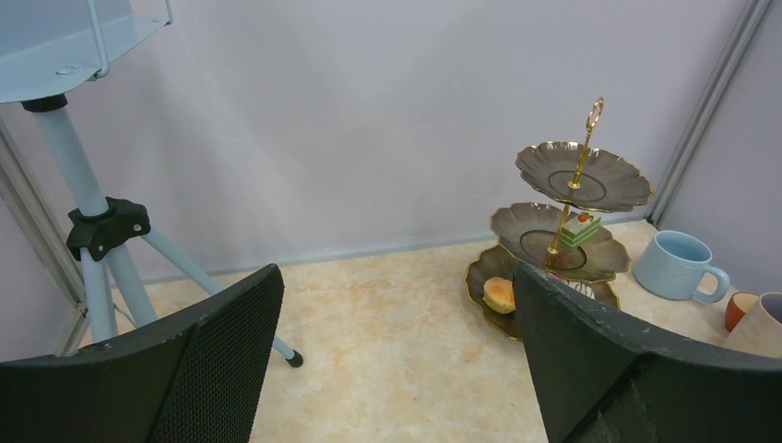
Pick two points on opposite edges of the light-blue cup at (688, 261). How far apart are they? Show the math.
Actual span ≈ 11.6 cm
Opposite edges: (671, 298), (699, 240)
Span in pixels = sqrt((699 - 671)^2 + (298 - 240)^2) = 64 px
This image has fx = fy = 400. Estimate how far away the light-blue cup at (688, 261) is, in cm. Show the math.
Depth = focal length * actual span / span in pixels = 400 * 11.6 / 64 = 72.5 cm
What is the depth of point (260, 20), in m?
0.540
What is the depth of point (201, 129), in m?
0.602
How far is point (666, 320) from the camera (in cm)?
66.2
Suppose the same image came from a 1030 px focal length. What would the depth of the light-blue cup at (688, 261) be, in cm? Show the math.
Depth = focal length * actual span / span in pixels = 1030 * 11.6 / 64 = 186.7 cm
